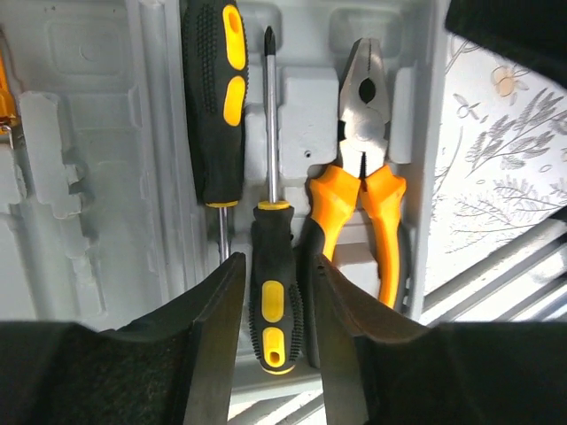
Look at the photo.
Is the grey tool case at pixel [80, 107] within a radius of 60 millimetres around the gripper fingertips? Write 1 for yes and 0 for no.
0

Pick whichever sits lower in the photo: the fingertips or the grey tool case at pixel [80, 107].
the fingertips

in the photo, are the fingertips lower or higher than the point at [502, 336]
higher

